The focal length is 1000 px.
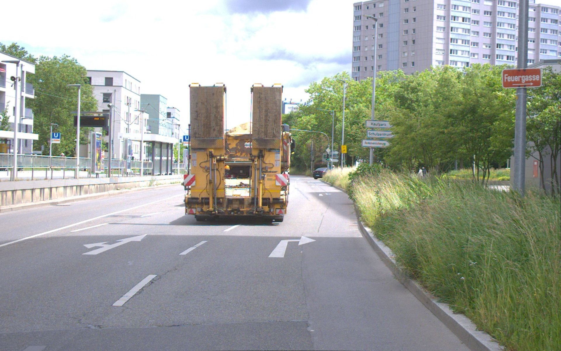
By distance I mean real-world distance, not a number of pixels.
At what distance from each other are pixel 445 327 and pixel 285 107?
1504 centimetres

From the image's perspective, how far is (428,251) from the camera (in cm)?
1209

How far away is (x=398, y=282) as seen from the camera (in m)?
13.1

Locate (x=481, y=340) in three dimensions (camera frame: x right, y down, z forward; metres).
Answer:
(1.68, 1.38, 8.28)

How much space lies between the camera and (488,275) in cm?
990

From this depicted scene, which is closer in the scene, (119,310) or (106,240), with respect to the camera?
(119,310)

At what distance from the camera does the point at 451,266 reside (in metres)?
10.5

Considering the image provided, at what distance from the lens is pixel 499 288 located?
893cm

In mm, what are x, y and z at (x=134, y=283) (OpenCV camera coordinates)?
(-1827, 1406, 12663)

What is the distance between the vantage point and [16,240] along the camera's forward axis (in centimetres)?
1951

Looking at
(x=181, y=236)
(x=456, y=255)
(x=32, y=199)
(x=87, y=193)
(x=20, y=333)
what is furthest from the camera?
(x=87, y=193)

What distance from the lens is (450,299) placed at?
10228 mm

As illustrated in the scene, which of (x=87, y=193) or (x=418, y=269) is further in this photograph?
(x=87, y=193)

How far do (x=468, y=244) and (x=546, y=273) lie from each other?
88.7 inches

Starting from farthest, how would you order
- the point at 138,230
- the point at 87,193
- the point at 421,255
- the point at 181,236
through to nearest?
the point at 87,193, the point at 138,230, the point at 181,236, the point at 421,255

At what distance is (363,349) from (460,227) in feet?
9.41

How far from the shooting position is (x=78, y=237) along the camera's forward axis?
20253mm

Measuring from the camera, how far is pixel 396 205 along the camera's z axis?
21499 mm

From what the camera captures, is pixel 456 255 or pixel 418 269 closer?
pixel 456 255

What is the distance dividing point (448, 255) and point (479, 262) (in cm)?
60

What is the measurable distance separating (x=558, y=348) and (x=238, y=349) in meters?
2.72

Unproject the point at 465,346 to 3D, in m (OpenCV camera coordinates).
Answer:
(1.59, 1.48, 8.57)

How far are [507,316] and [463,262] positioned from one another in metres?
1.73
